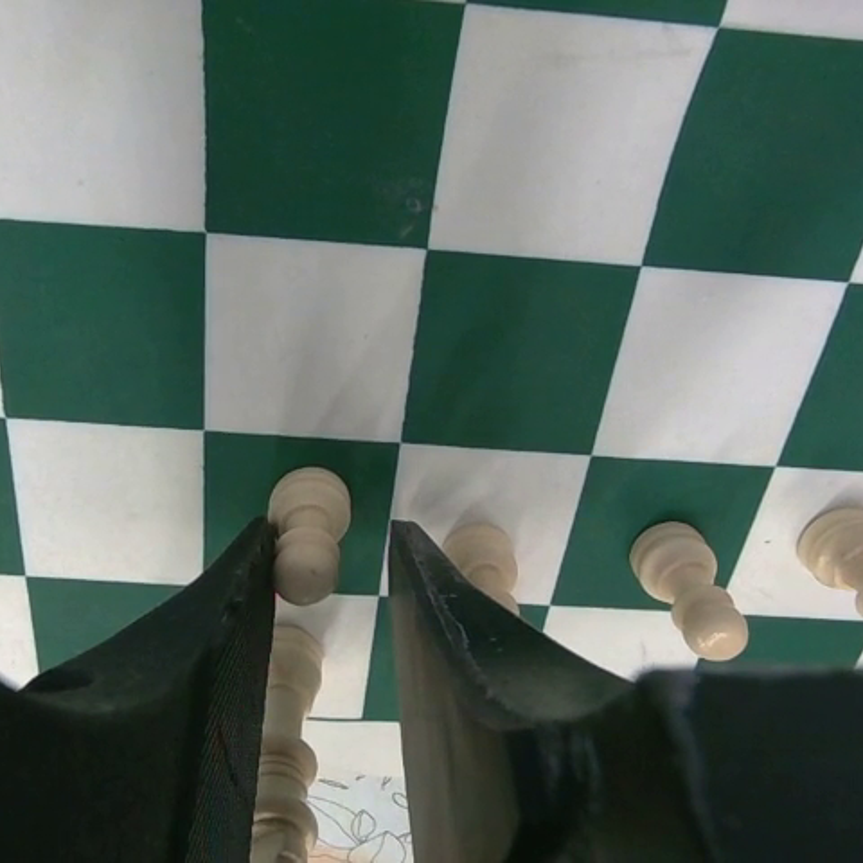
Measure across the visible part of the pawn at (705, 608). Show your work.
Physical span ≈ 2.8 cm
Edges: (649, 529), (738, 654)
Span in pixels = √((738 − 649)² + (654 − 529)²) = 153 px
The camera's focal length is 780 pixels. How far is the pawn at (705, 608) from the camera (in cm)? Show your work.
Distance = focal length × physical span / span in pixels = 780 × 2.8 / 153 = 14.3 cm
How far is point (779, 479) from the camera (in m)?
0.152
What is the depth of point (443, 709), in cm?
7.3
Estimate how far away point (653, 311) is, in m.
0.136
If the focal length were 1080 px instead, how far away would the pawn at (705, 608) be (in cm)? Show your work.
Distance = focal length × physical span / span in pixels = 1080 × 2.8 / 153 = 19.8 cm
